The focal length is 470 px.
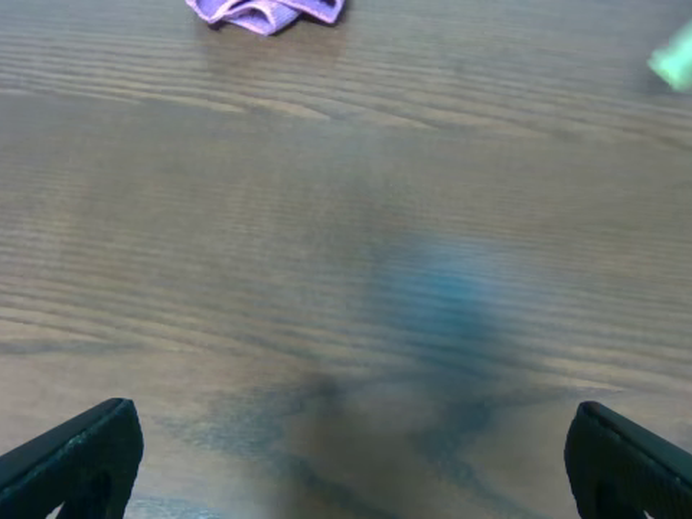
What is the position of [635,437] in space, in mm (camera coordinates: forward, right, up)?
(75, 47, -29)

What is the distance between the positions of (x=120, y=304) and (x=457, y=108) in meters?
0.263

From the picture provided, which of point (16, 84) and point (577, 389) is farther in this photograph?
point (16, 84)

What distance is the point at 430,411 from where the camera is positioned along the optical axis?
0.757 ft

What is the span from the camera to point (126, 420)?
3.67 inches

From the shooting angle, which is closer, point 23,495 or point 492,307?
point 23,495

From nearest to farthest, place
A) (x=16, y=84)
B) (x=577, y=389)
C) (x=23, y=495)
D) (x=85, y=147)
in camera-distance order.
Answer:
(x=23, y=495), (x=577, y=389), (x=85, y=147), (x=16, y=84)

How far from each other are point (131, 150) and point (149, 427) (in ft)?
0.615

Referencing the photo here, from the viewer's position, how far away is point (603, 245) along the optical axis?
0.930 ft

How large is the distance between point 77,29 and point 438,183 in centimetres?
32.9

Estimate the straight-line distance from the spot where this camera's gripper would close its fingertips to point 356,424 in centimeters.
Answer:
14.0

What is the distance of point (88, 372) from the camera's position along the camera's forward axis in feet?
0.781

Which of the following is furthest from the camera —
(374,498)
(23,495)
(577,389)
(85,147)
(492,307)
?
(85,147)

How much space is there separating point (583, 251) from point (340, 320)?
154 mm

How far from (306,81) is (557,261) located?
0.733 feet

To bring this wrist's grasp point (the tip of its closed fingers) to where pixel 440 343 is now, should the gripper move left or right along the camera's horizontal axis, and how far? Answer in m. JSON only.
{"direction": "right", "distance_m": 0.051}

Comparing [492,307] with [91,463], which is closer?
[91,463]

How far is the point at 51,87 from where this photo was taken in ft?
1.150

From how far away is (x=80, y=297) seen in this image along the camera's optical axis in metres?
0.260

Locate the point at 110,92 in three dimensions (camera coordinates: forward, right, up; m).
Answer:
(0.348, -0.176, 0.124)

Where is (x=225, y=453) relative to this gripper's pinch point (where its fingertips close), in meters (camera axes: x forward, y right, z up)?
(0.124, -0.056, -0.057)

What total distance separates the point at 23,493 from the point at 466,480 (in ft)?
0.634

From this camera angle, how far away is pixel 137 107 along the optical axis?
0.341 metres

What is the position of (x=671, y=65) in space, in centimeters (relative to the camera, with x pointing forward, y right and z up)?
(34.2, 24.1, 14.4)

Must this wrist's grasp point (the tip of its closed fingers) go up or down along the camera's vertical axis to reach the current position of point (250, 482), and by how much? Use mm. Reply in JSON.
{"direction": "down", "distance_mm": 68}

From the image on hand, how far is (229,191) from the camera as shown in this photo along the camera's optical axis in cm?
30.1

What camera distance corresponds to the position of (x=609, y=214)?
29.6cm
